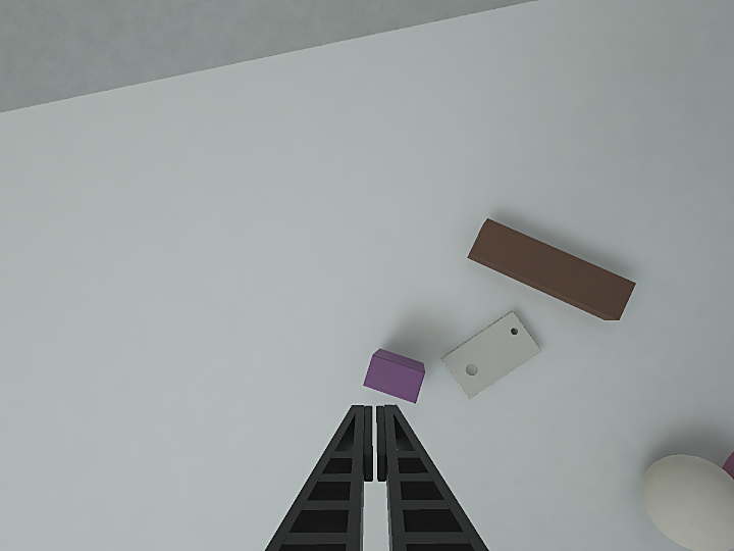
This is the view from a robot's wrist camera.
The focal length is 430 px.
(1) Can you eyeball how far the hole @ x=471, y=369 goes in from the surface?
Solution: 4 mm
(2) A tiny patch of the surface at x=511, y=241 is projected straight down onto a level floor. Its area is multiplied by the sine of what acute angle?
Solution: 90 degrees
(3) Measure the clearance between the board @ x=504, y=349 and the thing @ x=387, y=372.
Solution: 14 mm
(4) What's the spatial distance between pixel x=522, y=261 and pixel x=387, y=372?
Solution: 129 mm
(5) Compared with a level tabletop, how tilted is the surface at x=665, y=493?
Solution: 63 degrees
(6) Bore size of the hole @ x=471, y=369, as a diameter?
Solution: 9 mm
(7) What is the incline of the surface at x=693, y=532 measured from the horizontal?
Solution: 36 degrees
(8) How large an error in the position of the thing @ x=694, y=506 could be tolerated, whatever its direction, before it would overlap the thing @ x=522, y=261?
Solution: 96 mm
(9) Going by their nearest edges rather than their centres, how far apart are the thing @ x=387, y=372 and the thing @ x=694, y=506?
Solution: 164 mm
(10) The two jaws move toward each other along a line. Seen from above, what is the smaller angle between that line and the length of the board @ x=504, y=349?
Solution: 33 degrees
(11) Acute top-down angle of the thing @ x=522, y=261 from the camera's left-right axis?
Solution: 26 degrees
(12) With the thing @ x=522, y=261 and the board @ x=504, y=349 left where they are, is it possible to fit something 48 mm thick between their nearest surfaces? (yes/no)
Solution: No
